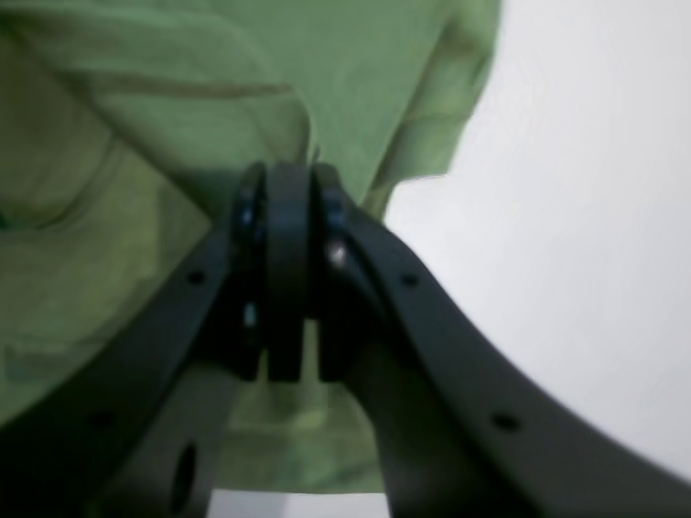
[INFO] closer to camera (the spot at pixel [65, 330] vs the spot at pixel [327, 242]): The spot at pixel [327, 242].
[INFO] the spot at pixel [424, 286] observed depth: 3 inches.
[INFO] nearer of the spot at pixel [170, 402] and the spot at pixel [339, 423]: The spot at pixel [170, 402].
[INFO] measured depth of the spot at pixel [163, 232]: 7 inches.
[INFO] the spot at pixel [619, 369] distance from lens: 11 inches.
